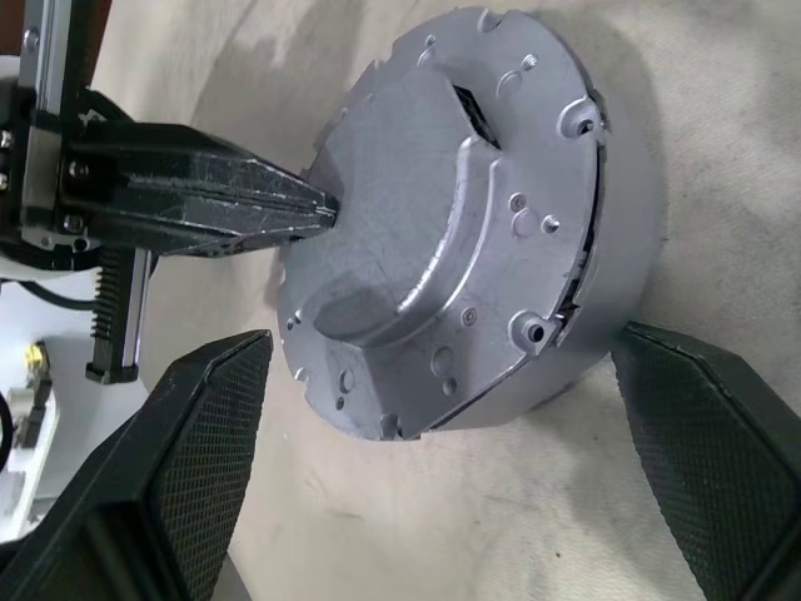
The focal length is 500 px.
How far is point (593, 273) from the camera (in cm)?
7.8
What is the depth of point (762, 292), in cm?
8.4
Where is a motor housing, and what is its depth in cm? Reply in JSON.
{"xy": [588, 271], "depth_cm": 7.8}
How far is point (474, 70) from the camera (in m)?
0.10
